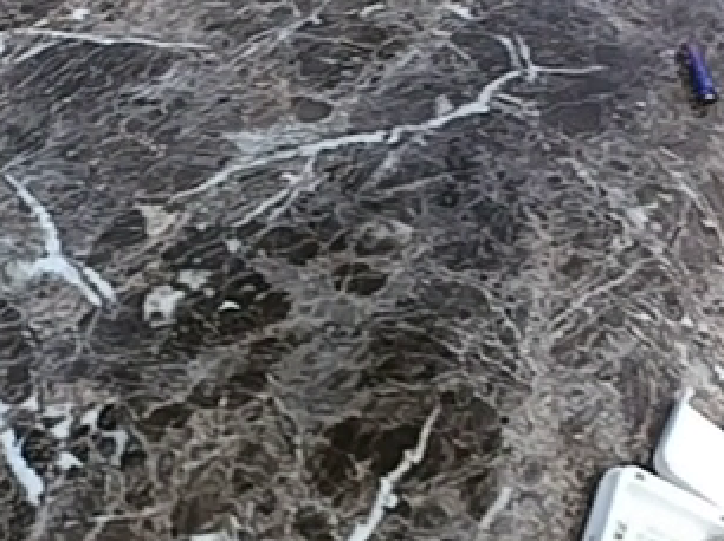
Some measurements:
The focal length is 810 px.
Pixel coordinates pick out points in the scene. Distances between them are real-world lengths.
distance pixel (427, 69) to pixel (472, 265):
0.107 m.
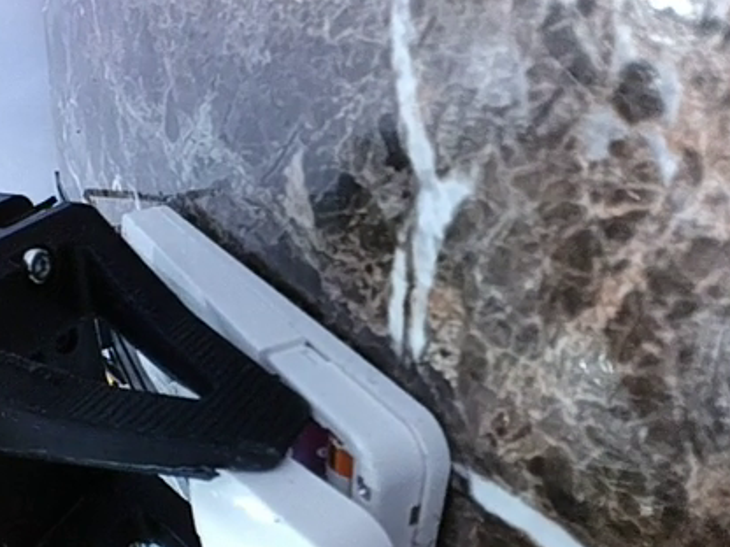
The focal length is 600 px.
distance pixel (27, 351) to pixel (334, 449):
0.067 m.
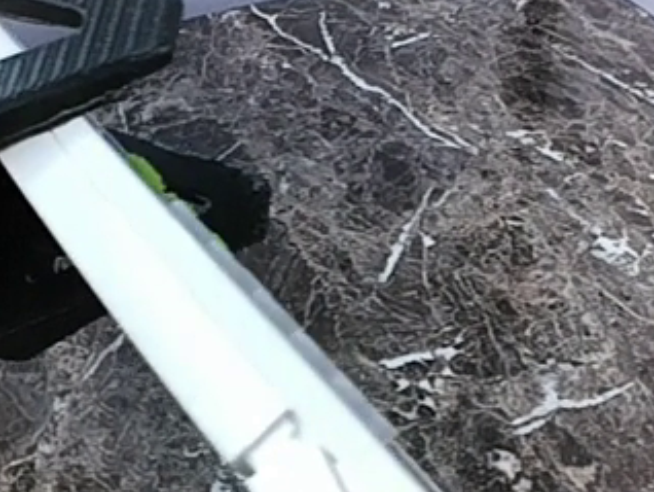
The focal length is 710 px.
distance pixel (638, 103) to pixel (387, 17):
0.230 m.
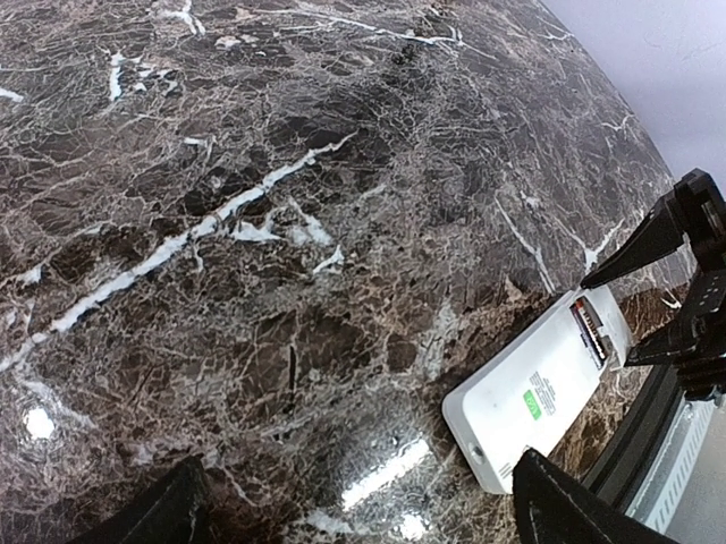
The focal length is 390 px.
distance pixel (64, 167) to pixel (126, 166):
0.031 m.
